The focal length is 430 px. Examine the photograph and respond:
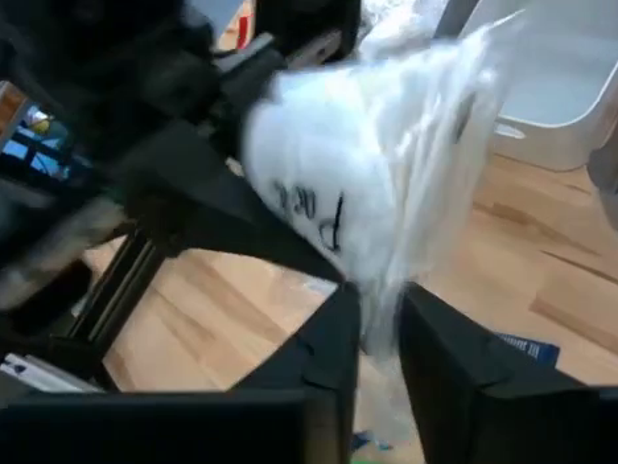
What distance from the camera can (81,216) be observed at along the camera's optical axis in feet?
0.499

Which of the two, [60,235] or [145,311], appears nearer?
[60,235]

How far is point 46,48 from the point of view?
5.94 inches

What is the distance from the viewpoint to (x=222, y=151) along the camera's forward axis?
0.167 m

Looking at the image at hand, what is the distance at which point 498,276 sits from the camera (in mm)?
325

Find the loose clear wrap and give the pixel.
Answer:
[383,307]

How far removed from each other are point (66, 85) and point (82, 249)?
5.5 cm

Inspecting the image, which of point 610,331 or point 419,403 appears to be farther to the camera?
point 610,331

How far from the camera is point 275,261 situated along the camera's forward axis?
0.154 metres

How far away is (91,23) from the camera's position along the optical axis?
141 mm

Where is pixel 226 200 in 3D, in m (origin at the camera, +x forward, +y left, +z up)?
(0.141, 0.026, 0.010)

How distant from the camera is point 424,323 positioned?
0.257ft

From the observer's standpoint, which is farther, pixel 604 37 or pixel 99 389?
pixel 99 389

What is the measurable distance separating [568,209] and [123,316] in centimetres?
52.0

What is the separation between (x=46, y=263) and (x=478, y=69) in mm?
146

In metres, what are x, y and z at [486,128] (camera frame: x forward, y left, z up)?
(0.101, -0.043, 0.025)

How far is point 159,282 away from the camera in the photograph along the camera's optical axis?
565mm
